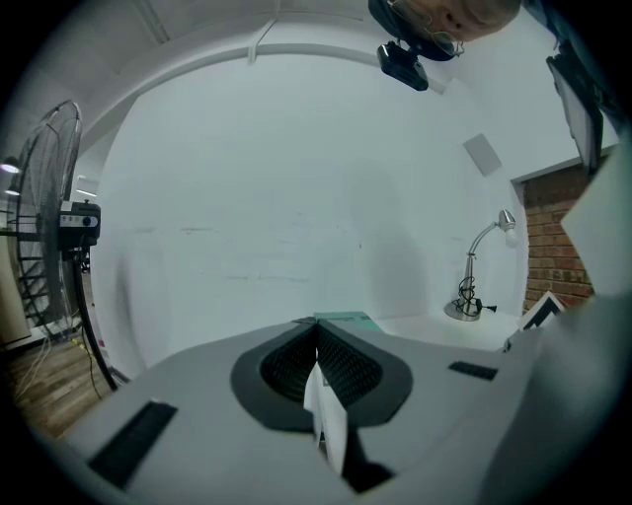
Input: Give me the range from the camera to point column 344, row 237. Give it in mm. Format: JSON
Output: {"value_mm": 458}
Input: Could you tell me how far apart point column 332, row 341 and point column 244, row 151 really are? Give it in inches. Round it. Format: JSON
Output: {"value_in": 23}
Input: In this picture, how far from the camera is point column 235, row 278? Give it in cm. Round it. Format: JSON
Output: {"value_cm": 43}
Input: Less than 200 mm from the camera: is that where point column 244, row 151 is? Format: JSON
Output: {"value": false}
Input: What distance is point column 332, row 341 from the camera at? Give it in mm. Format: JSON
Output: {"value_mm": 81}
